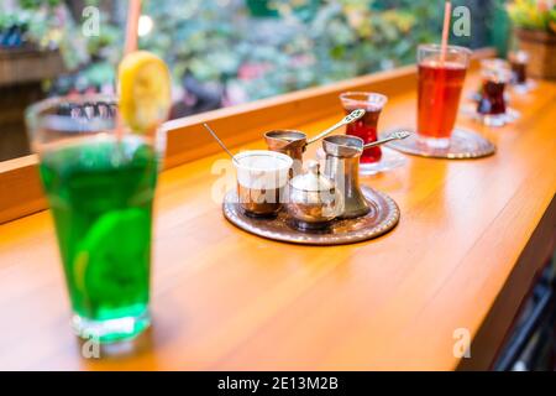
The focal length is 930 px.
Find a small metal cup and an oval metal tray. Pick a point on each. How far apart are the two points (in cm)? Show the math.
Small metal cup: at (346, 172), depth ≈ 87.6 cm
Oval metal tray: at (325, 236), depth ≈ 82.9 cm
Difference in the image plane ≈ 6.3 cm
Depth difference = 87.6 - 82.9 = 4.7 cm
Distance = √(difference in the image plane² + depth difference²) = √(6.3² + 4.7²) = 7.9 cm
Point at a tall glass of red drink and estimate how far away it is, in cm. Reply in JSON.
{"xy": [440, 92], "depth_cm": 109.6}
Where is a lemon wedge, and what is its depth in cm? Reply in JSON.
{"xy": [143, 90], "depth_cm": 67.1}
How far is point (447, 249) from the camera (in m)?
0.831
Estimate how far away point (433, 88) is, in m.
1.100
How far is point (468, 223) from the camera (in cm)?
88.8
